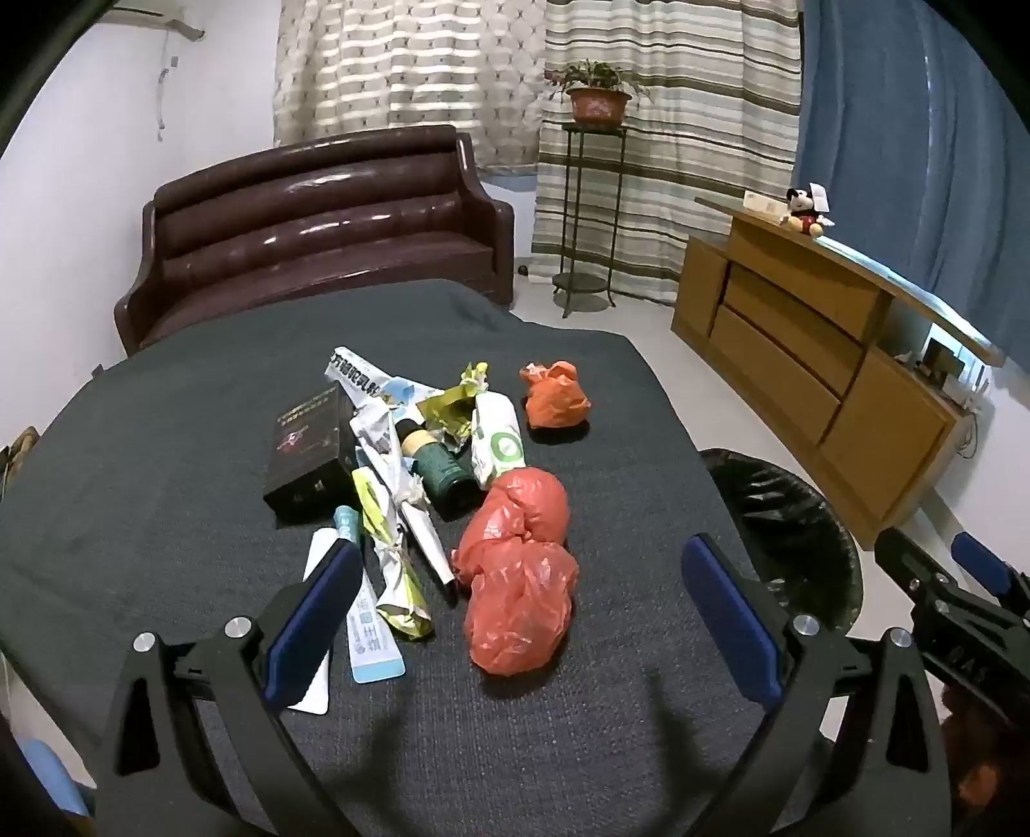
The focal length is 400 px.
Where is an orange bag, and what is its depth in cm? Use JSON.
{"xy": [555, 402], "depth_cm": 23.4}
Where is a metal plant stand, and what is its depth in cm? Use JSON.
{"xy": [566, 280], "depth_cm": 176.4}
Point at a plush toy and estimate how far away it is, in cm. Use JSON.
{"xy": [806, 207], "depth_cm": 89.8}
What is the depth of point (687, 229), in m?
1.610
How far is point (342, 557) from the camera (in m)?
0.096
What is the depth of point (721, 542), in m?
0.188
